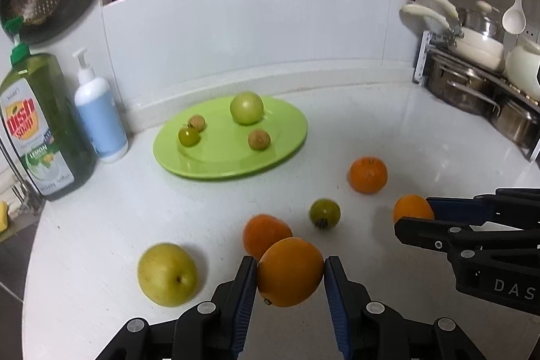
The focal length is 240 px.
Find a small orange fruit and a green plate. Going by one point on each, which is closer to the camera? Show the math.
Small orange fruit: pixel (292, 267), depth ≈ 10.7 cm
Green plate: pixel (221, 154), depth ≈ 29.8 cm
Compare the depths: 10.7 < 29.8
Closer to the camera: small orange fruit
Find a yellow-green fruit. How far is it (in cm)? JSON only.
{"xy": [167, 272], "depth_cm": 14.5}
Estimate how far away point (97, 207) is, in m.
0.238
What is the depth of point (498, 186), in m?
0.275
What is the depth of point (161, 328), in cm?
6.8
